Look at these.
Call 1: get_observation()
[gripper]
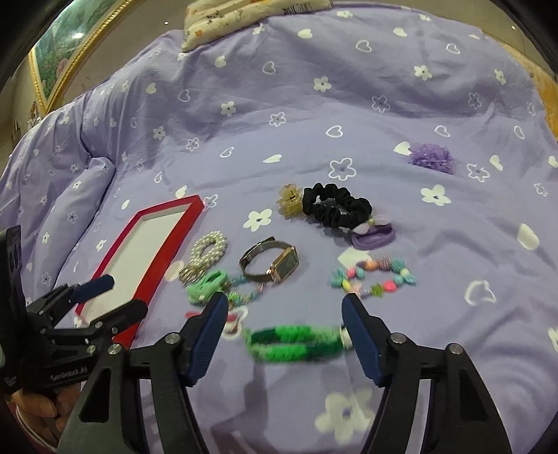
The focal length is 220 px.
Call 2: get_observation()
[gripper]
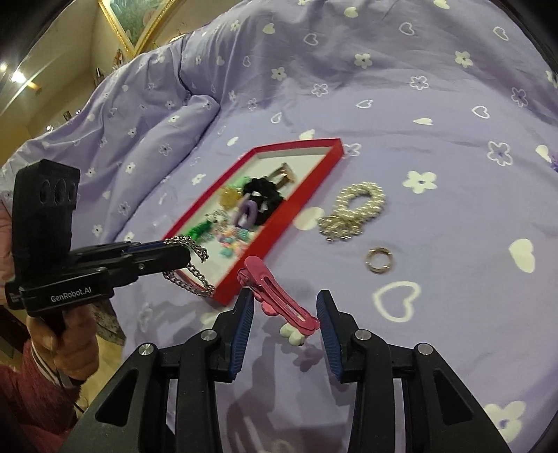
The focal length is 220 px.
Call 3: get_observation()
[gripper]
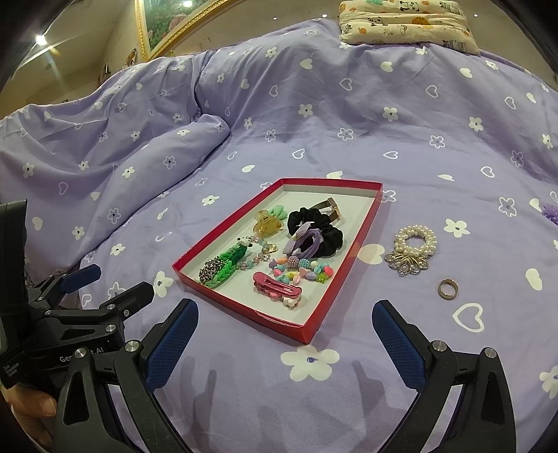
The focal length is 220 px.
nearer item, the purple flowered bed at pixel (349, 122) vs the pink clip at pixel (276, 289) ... pink clip
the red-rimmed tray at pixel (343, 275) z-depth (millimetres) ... 208
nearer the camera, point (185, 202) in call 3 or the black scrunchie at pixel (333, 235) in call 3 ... black scrunchie at pixel (333, 235) in call 3
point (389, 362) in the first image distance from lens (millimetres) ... 64
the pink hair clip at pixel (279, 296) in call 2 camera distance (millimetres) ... 121
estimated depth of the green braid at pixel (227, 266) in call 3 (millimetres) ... 264
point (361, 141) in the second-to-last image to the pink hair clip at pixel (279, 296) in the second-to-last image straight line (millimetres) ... 297
